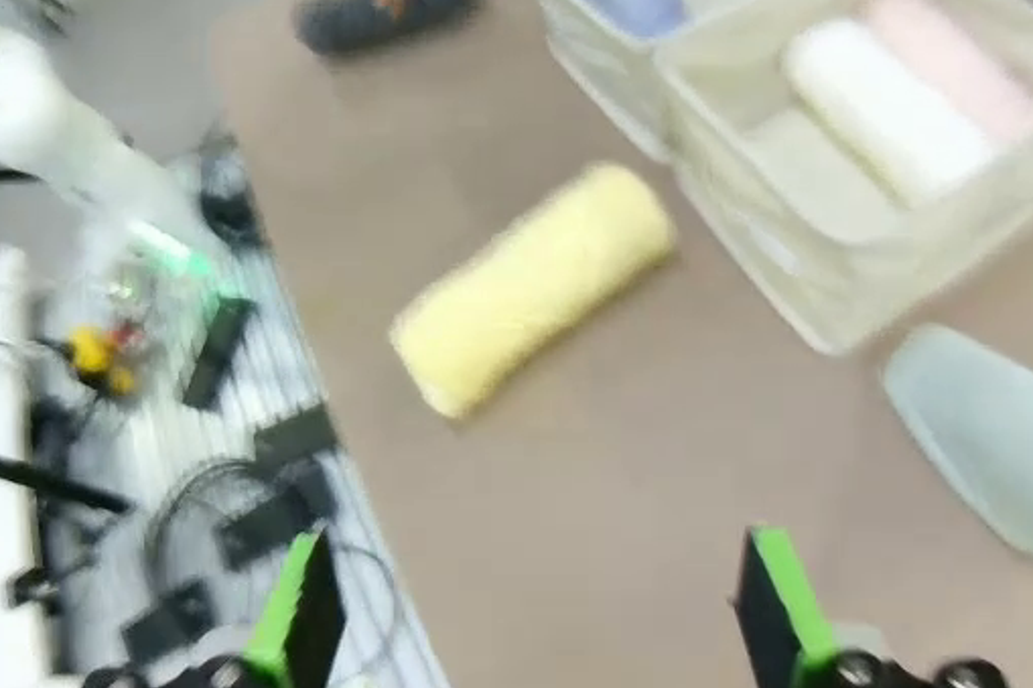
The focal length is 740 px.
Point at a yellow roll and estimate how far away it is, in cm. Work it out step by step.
Location: (601, 230)
Edge pixels: (413, 377), (650, 190)
Span in pixels = sqrt((650 - 413)^2 + (377 - 190)^2) = 302 px
Physical span: about 22.0 cm
Distance = focal length * physical span / span in pixels = 740 * 22.0 / 302 = 53.9 cm
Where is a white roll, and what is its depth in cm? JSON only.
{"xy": [922, 147], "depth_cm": 45.6}
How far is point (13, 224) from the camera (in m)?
2.597
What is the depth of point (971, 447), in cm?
39.4
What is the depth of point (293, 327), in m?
0.853
